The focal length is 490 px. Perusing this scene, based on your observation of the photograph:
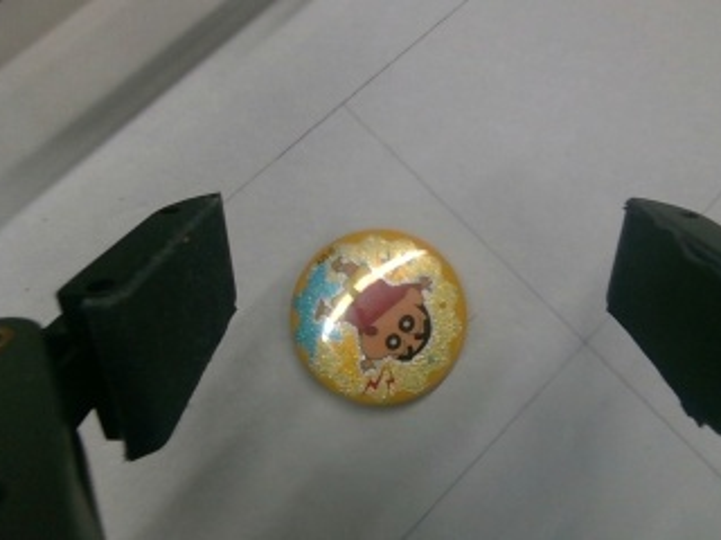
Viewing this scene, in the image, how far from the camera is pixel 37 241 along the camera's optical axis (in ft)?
0.438

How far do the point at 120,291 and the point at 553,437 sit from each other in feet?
0.340

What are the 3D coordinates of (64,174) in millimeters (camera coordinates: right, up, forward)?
(-80, 26, 137)

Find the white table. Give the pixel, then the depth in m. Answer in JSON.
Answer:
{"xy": [609, 102], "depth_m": 0.137}

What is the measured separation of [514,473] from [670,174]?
9.3 centimetres

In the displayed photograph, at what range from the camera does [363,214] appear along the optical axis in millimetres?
132

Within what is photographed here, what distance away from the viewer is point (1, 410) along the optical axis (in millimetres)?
56

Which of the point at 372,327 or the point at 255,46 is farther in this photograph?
the point at 255,46

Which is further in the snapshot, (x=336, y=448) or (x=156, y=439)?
(x=336, y=448)

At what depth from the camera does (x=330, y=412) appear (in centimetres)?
12.2

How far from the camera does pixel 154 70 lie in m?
0.143

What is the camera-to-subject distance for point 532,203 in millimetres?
132

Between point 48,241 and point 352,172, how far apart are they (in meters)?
0.082

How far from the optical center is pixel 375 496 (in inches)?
4.63

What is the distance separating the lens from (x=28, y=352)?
0.213ft

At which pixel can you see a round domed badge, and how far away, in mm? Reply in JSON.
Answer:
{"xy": [379, 316], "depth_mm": 121}

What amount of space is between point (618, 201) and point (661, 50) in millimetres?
51

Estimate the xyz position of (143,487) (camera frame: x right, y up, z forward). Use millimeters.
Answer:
(-52, -52, 120)
